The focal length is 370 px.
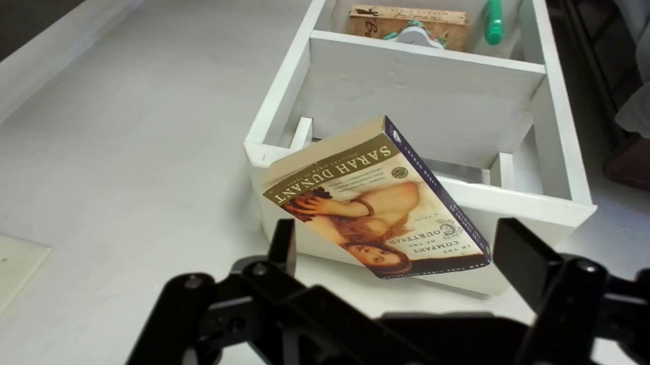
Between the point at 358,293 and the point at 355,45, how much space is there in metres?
0.325

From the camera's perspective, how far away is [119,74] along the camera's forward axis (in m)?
0.698

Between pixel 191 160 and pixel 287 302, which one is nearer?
pixel 287 302

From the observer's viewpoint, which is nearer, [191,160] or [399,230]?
[399,230]

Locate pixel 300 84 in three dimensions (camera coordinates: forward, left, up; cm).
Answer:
(48.7, 3.6, 13.1)

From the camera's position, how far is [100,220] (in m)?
0.512

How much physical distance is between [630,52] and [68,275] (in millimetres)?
918

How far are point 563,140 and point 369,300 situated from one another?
0.291 m

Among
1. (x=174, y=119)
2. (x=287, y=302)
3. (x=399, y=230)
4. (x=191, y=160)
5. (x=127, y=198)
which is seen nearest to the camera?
(x=287, y=302)

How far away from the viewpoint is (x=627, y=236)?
1.850 feet

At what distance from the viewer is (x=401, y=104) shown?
1.772 ft

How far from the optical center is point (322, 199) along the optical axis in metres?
0.340

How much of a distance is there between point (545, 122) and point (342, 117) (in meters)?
0.278

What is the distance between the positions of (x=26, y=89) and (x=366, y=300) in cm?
67.1

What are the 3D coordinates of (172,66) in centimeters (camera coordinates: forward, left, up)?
(72.9, 30.3, 23.3)

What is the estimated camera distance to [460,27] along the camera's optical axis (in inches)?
24.25

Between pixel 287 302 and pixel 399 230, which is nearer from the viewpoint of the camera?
pixel 287 302

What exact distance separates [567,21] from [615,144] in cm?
46.6

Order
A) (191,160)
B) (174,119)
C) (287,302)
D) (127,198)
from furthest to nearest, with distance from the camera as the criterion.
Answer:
(174,119) > (191,160) > (127,198) > (287,302)

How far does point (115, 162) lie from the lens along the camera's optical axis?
572mm

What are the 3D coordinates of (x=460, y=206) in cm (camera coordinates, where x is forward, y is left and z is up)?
(34.2, -12.2, -2.0)

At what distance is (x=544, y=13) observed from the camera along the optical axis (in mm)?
535

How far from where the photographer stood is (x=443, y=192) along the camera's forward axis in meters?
0.320
